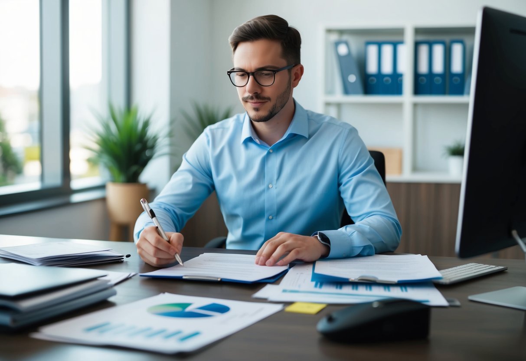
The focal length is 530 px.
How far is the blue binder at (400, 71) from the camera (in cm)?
338.9
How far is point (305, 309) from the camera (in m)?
0.937
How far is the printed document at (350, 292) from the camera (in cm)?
102.0
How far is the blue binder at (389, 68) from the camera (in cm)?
342.8
